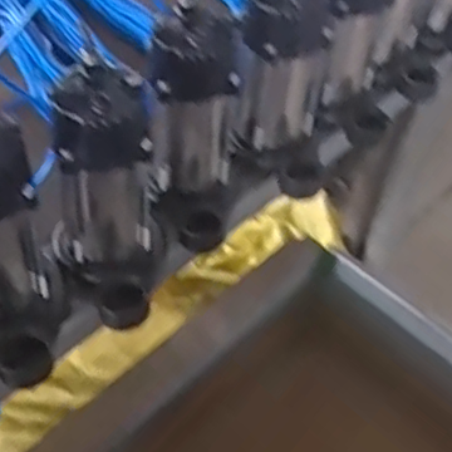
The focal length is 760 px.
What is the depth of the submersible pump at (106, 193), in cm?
74.6
